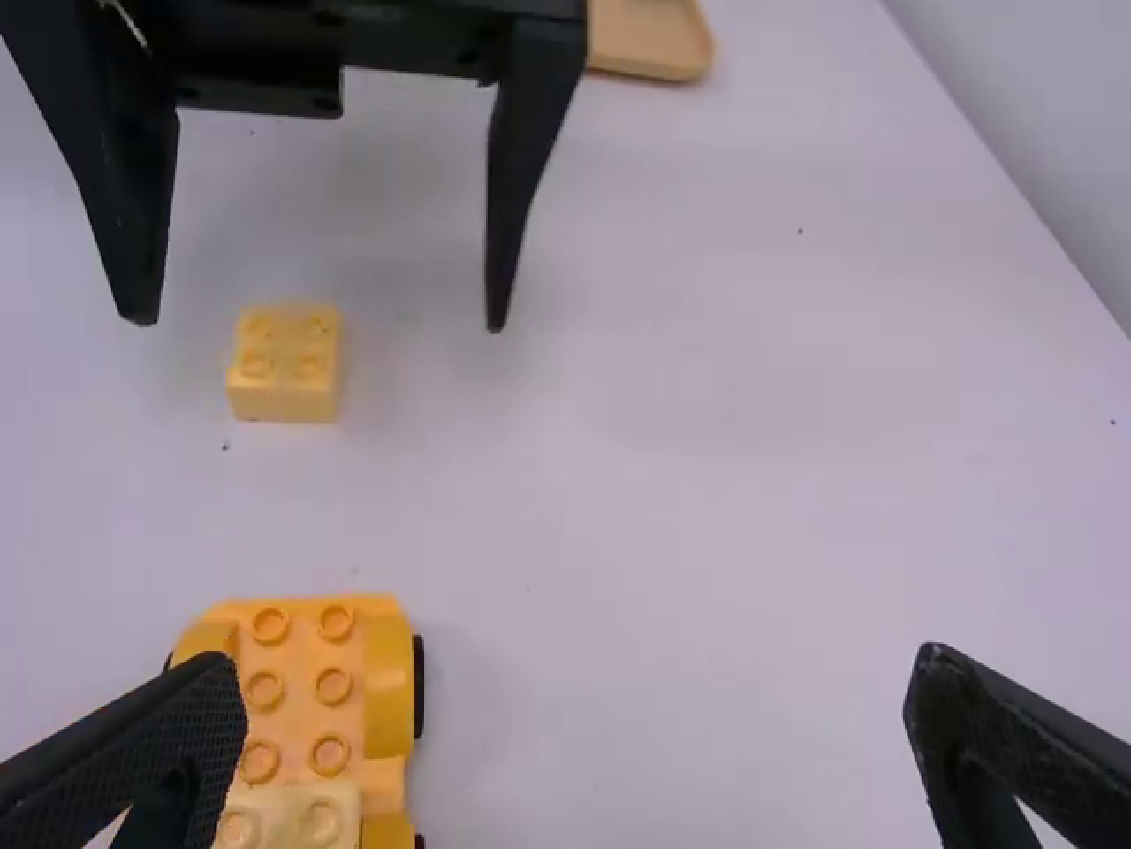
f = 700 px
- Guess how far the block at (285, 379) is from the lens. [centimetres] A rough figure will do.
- 22 centimetres
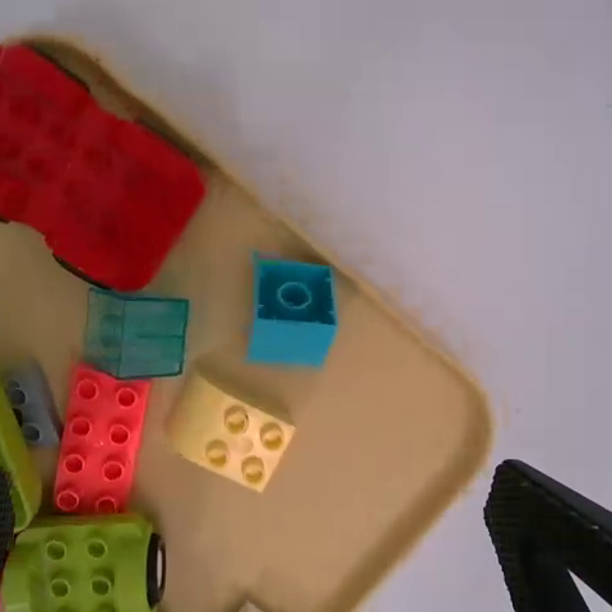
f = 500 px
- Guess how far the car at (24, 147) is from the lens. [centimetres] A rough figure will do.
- 18 centimetres
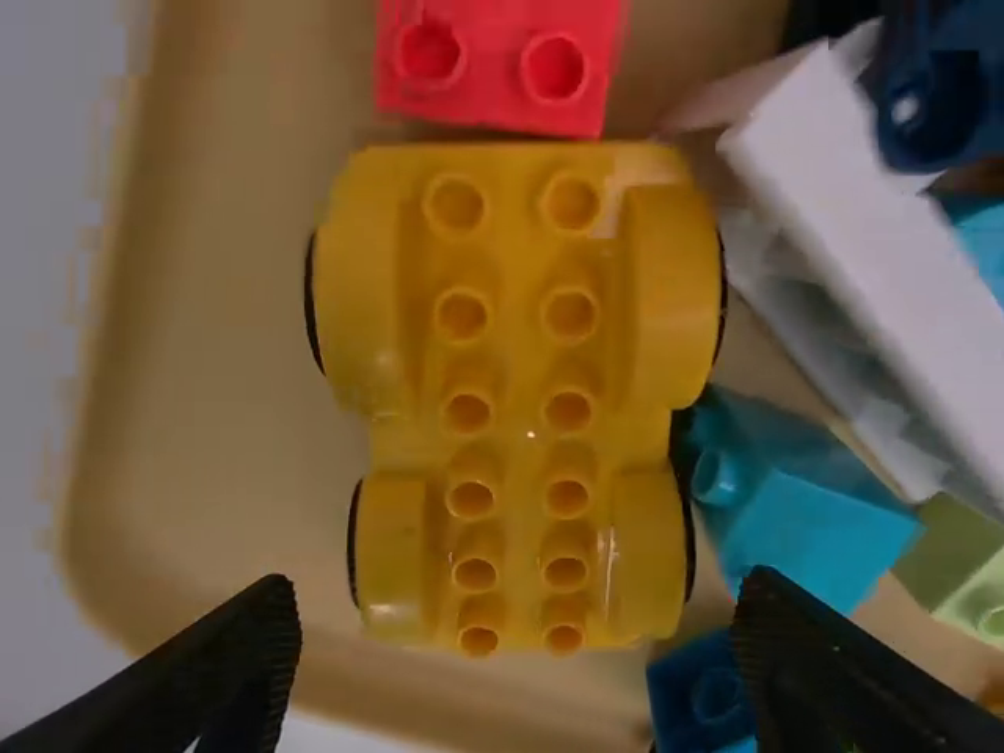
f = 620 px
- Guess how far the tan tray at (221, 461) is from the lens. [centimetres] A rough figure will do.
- 13 centimetres
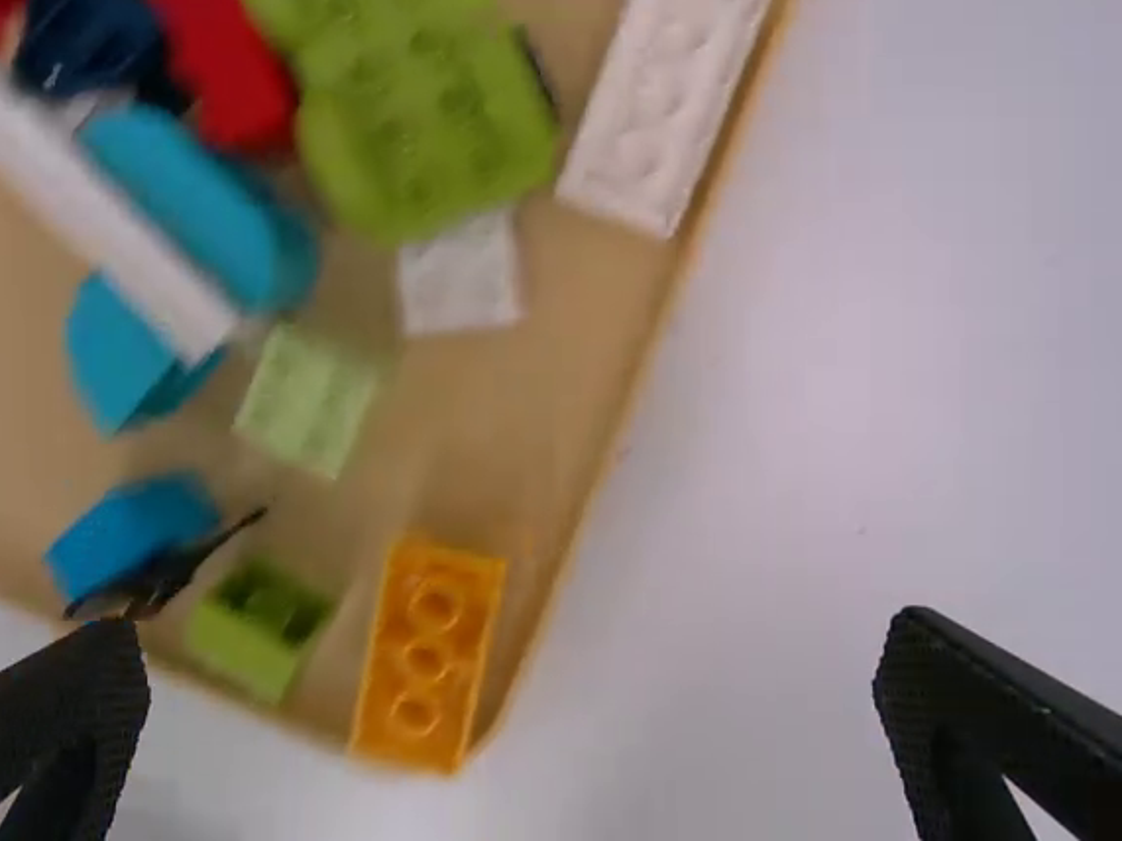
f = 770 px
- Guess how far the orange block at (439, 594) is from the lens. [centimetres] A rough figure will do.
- 21 centimetres
